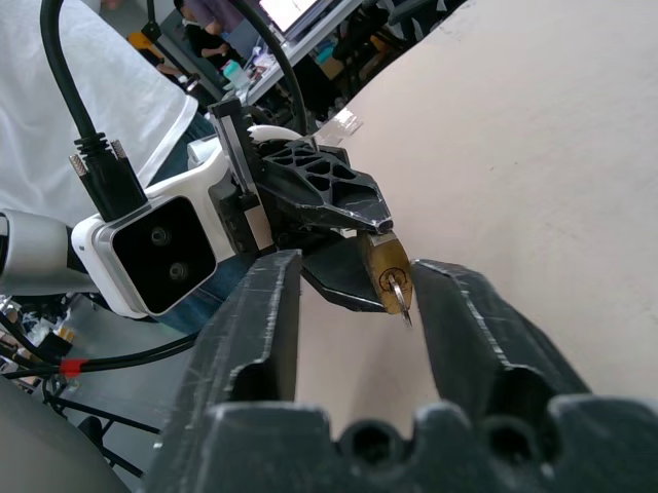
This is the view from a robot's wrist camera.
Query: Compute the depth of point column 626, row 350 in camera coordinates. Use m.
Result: About 0.167 m
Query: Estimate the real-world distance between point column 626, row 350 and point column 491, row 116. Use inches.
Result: About 9.3 in
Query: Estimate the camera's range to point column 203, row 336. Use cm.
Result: About 6.9 cm
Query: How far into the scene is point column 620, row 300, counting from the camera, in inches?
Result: About 7.1 in
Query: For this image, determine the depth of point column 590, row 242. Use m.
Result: About 0.208 m
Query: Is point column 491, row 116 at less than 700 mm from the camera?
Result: Yes
